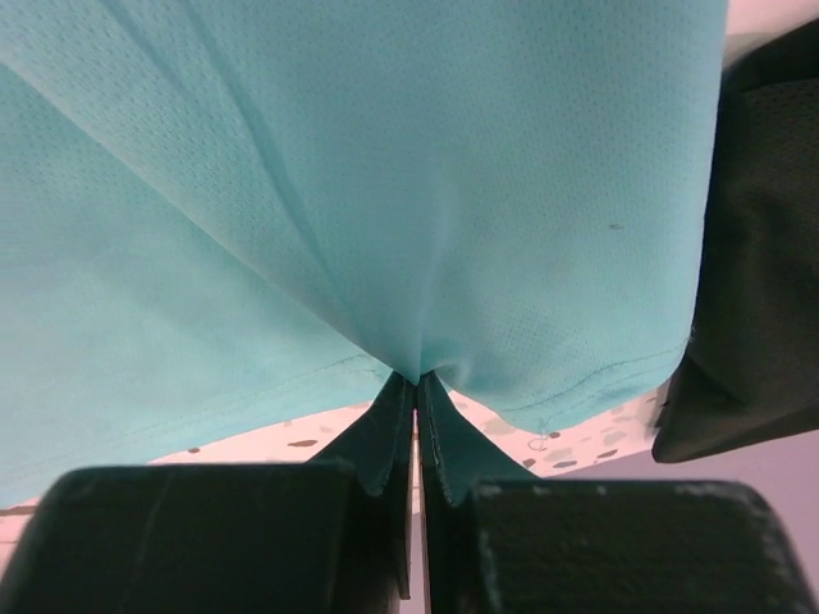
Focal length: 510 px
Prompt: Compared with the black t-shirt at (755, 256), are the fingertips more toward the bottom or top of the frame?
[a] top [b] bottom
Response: b

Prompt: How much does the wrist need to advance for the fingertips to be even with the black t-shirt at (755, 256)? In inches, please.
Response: 0.4 inches

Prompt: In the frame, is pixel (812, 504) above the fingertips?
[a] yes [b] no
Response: b

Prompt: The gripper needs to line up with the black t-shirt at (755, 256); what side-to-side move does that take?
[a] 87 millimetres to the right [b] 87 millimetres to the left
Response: a

